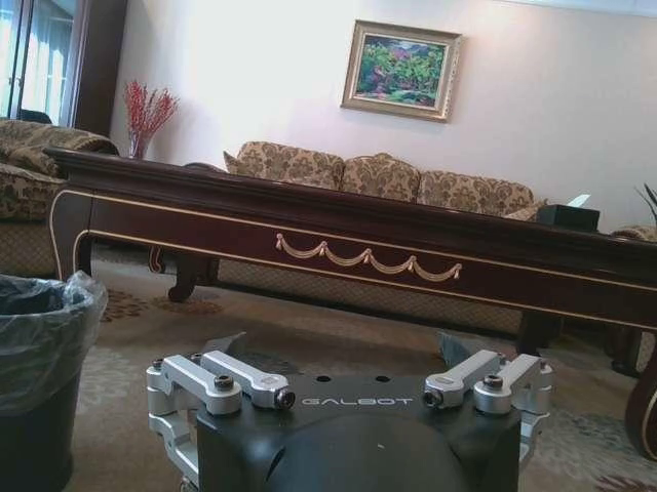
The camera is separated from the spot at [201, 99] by 3.13 meters.
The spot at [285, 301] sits 2.14 meters from the camera.
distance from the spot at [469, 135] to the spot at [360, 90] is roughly 0.88 meters
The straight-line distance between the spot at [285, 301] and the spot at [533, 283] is 1.39 meters.
